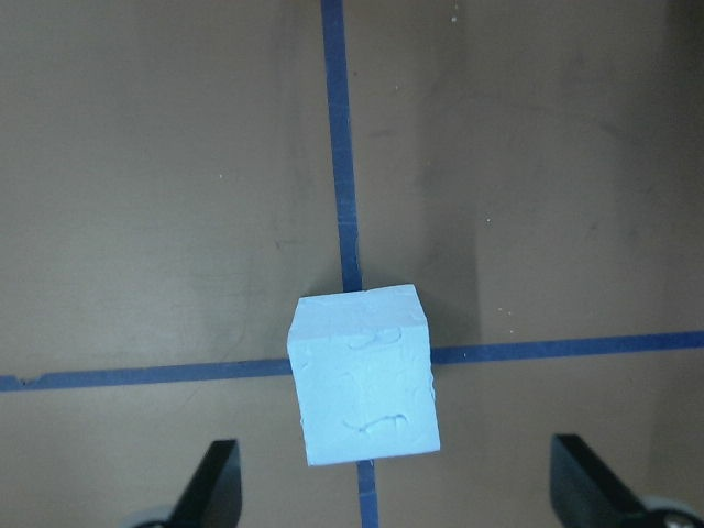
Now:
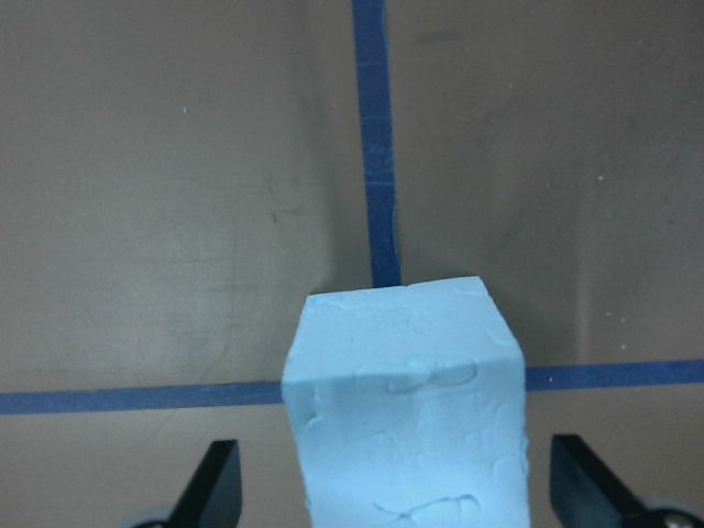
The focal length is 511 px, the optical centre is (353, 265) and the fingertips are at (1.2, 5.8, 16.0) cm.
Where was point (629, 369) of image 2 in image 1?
[517, 347]
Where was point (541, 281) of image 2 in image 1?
[454, 287]
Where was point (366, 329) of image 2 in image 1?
[338, 315]
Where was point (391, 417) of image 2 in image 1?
[352, 363]
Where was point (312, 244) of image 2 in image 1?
[303, 263]
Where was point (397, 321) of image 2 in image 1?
[358, 310]
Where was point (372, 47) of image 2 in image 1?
[341, 139]
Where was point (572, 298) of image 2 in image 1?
[475, 299]
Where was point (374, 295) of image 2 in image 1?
[344, 296]
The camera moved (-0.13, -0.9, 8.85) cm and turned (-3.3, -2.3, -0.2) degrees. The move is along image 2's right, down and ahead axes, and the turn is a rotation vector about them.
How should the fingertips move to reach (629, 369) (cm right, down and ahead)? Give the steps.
Same point in image 1: (517, 347)
Lens distortion: small
Without the rotation = (517, 347) rotated by (3.3, 2.3, 0.2) degrees = (538, 319)
Shift in x = 538 - 629 = -91 px
Pixels from centre = 538 - 353 = 185 px
Depth = (focal length * move right - pixels from centre * move ahead) / shift = (511 * (-0.13) - 185 * 8.85) / (-91) = (-66.43 - 1637.25) / (-91) = -1703.68 / (-91) = 18.7 cm
Right of the camera = (x - centre x) * depth / focal length = (629 - 353) * 18.7 / 511 = 10.1 cm
Down from the camera = (y - centre y) * depth / focal length = (369 - 265) * 18.7 / 511 = 3.8 cm
From the fingertips = (right, down, depth) - fingertips = (10.1, 3.8, 18.7) - (1.2, 5.8, 16.0) = (8.9, -2.0, 2.7) cm
Between the fingers? no
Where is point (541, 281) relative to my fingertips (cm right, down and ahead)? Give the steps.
Same point in image 1: (454, 287)
Lens distortion: small
Without the rotation = (454, 287) rotated by (3.3, 2.3, 0.2) degrees = (475, 258)
Shift in x = 475 - 541 = -66 px
Pixels from centre = 475 - 353 = 122 px
Depth = (focal length * move right - pixels from centre * move ahead) / shift = (511 * (-0.13) - 122 * 8.85) / (-66) = (-66.43 - 1079.7) / (-66) = -1146.13 / (-66) = 17.4 cm
Right of the camera = (x - centre x) * depth / focal length = (541 - 353) * 17.4 / 511 = 6.4 cm
Down from the camera = (y - centre y) * depth / focal length = (281 - 265) * 17.4 / 511 = 0.5 cm
From the fingertips = (right, down, depth) - fingertips = (6.4, 0.5, 17.4) - (1.2, 5.8, 16.0) = (5.2, -5.3, 1.4) cm
Between the fingers? no
